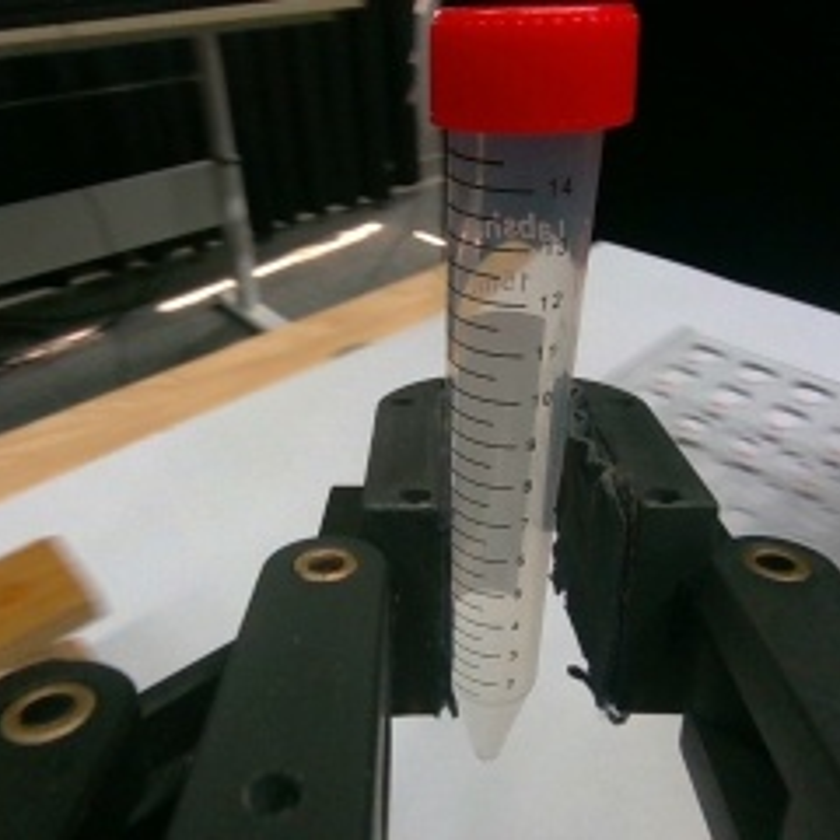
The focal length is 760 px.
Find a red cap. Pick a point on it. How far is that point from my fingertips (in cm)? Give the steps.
Where the fingertips would meet: at (498, 471), depth ≈ 11.4 cm
Red cap: at (530, 61), depth ≈ 6.4 cm
Forward = object depth - fingertip depth = 6.4 - 11.4 = -5.0 cm
Right of the fingertips ≈ -0.1 cm
Down from the fingertips ≈ -3.8 cm
Straight-line distance = √(forward² + right² + down²) = √((-5.0)² + (-0.1)² + (-3.8)²) = 6.3 cm
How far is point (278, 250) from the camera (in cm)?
229.4
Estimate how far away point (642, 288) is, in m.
0.563
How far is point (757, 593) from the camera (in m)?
0.065
